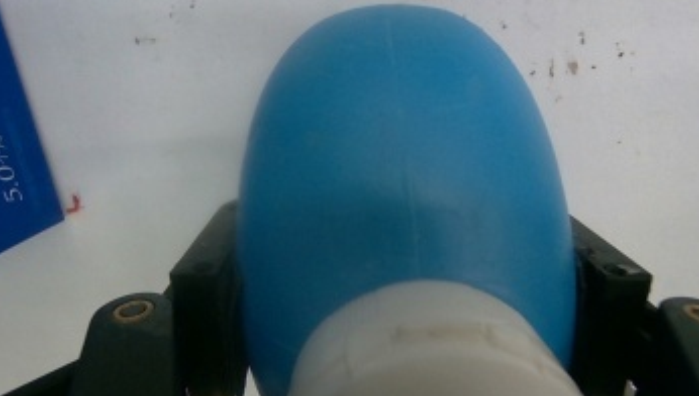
Determine the additional camera distance of the spot at column 67, row 356 over the spot at column 405, row 194. Measure in cm. A rough figure will do. Digits only.
19
Determine the additional camera distance of the spot at column 255, row 57 over the spot at column 213, row 304. Measure in cm. A rough figure will do. Digits only.
14
Determine the additional camera distance of the spot at column 188, row 53 over the spot at column 580, row 326. Measure in cm. A rough figure will do. Digits only.
13
Distance of the spot at column 405, row 194 relative to the spot at column 67, row 356 in cm? A rough figure will do. Digits only.
27
distance from camera to the spot at column 609, row 106 in cm? A rough figure will do. Digits only.
22
Now find how far the spot at column 188, row 53 is from the spot at column 609, row 106. Measure in cm. A rough figure will do. Digits only.
21
